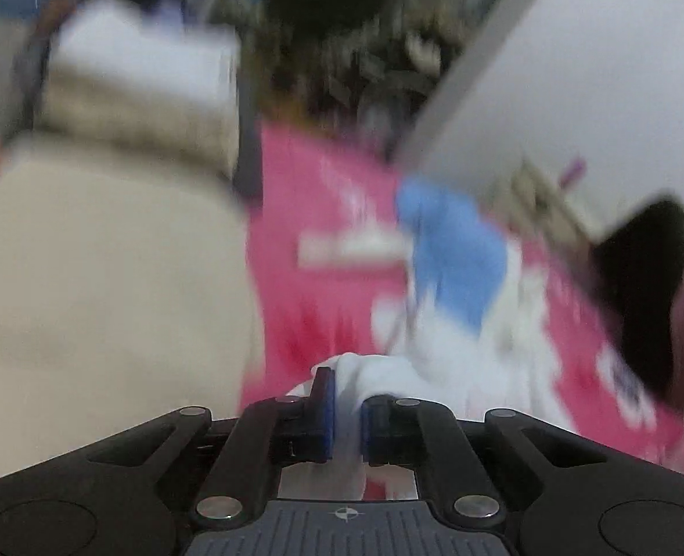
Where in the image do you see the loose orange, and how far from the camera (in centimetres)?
This photo doesn't show any loose orange.
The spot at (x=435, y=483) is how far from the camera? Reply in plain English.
The range from the camera to the spot at (x=435, y=483) is 6.7 centimeters.
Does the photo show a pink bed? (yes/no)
Yes
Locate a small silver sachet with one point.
This image doesn't seem to have a small silver sachet in it.
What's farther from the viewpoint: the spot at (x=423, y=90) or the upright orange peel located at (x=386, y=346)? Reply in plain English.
I don't see any upright orange peel in this image.
